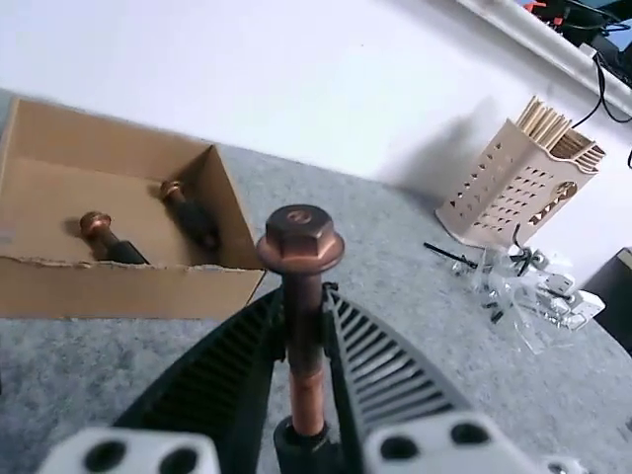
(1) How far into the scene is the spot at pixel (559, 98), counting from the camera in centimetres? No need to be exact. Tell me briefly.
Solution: 72 centimeters.
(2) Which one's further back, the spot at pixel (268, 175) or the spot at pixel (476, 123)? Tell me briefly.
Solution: My answer is the spot at pixel (476, 123).
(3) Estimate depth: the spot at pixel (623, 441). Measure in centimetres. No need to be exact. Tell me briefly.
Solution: Close to 45 centimeters.
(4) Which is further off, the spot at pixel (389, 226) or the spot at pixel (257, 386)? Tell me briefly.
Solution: The spot at pixel (389, 226) lies farther out.
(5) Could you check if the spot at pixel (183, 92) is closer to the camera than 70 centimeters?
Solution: yes
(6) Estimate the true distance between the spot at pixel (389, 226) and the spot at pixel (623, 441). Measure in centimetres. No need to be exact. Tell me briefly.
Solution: Somewhere around 34 centimeters.
